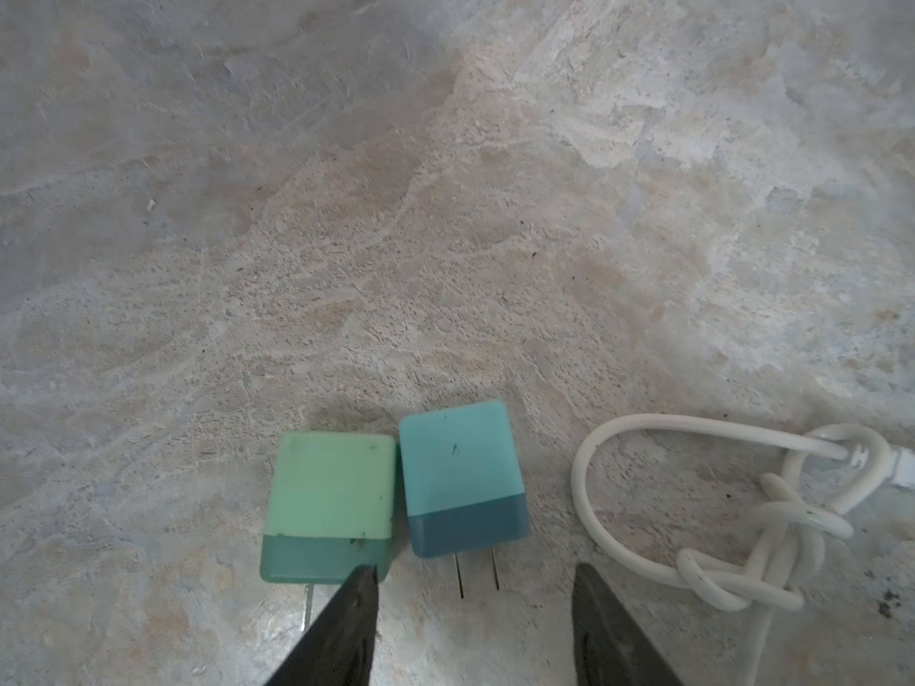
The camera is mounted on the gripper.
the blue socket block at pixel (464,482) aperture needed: 4.0 cm
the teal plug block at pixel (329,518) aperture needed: 4.1 cm
